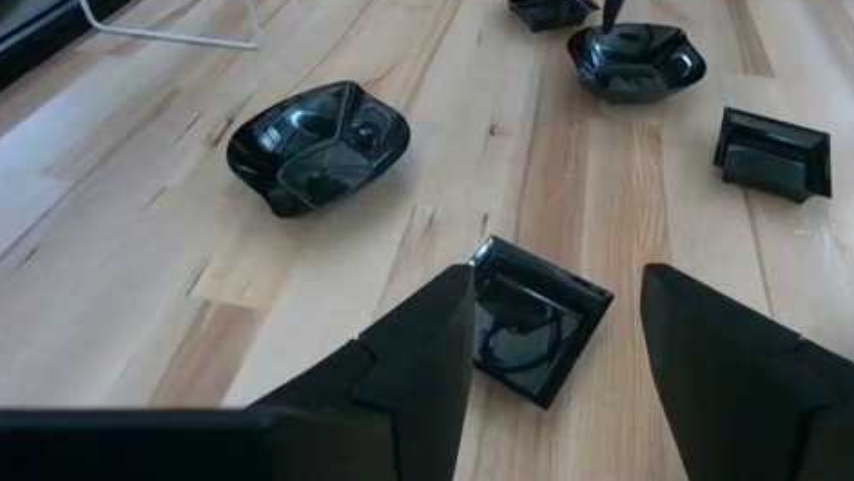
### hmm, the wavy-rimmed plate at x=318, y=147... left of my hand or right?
Pretty sure it's left.

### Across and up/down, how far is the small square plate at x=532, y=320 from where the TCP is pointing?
Adjust 0.0 inches left and 3.1 inches down.

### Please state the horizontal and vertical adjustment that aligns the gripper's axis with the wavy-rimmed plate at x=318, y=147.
It's 4.2 inches left and 1.0 inches down.

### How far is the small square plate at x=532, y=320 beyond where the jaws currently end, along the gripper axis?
I'd say 4.6 inches.

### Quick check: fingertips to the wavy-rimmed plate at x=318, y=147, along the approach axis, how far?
Around 7.5 inches forward.

